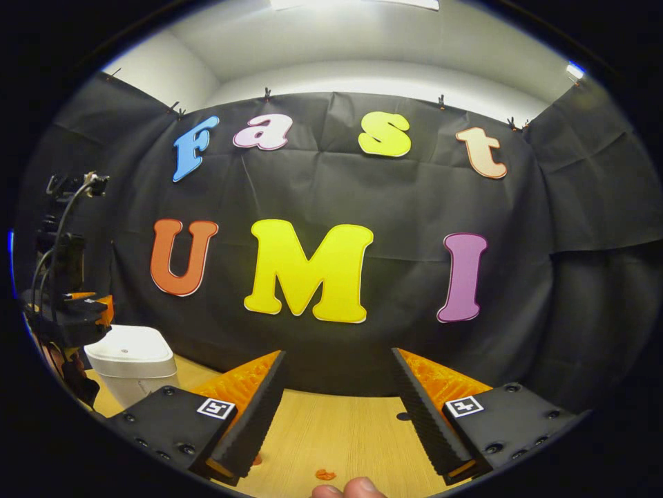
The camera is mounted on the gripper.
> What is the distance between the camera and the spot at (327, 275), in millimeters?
599 millimeters
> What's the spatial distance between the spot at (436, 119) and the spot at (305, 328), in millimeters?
1071 millimeters
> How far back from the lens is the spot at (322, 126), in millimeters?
737 millimeters
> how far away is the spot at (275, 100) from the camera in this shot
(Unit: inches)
30.1 inches
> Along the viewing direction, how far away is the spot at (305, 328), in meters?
0.586 meters
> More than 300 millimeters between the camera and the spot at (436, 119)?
yes
